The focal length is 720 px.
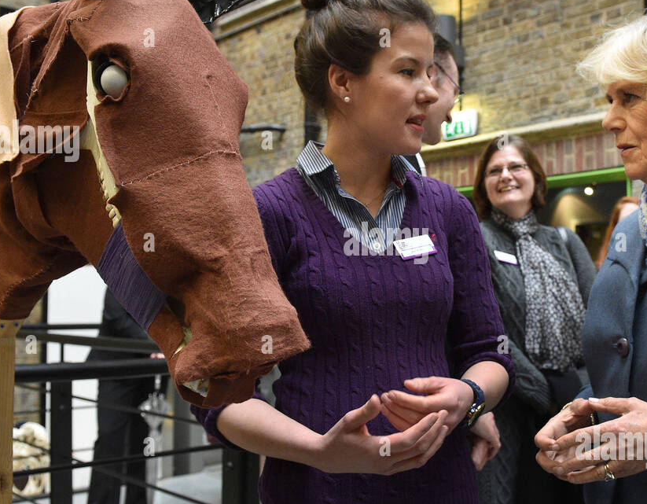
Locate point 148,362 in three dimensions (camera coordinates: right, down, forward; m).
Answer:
(-0.58, 0.37, 2.44)

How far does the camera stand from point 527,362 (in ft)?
7.80

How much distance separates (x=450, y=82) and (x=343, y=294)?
1281 mm

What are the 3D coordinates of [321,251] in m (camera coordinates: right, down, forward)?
(0.00, 0.00, 1.30)

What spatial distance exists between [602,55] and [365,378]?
860 mm

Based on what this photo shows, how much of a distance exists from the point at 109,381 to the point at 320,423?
4.53 meters

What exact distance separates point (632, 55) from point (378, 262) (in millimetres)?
683

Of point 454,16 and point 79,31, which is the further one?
point 454,16

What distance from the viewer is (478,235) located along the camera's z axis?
1516 millimetres

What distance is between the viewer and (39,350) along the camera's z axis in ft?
22.0

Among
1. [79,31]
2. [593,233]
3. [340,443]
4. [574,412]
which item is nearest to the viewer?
[79,31]

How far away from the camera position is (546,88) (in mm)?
5828

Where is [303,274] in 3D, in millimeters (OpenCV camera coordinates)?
(-33, 39, 1268)

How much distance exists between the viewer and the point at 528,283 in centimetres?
254

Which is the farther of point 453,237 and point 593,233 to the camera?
point 593,233

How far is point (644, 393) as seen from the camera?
52.1 inches

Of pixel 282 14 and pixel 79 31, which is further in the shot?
pixel 282 14

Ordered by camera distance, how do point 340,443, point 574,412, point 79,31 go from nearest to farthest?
1. point 79,31
2. point 340,443
3. point 574,412

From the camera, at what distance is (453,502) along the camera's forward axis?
4.29 ft

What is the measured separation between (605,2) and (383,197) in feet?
15.9

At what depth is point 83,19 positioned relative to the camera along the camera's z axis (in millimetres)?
884

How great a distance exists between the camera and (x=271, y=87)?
8.60 metres

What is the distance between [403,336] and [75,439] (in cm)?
714
